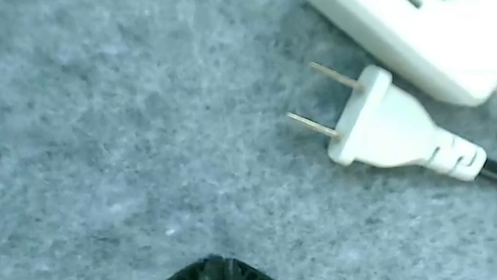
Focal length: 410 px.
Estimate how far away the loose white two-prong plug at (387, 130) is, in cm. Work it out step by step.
True size: about 2.0 cm
Opposite edges: (383, 166), (393, 84)
Size in the image = sqrt((393 - 383)^2 + (166 - 84)^2) = 83 px
Distance = focal length * true size / size in the image = 410 * 2.0 / 83 = 9.9 cm
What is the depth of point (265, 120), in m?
0.110
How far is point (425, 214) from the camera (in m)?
0.118
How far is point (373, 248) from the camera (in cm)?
12.0
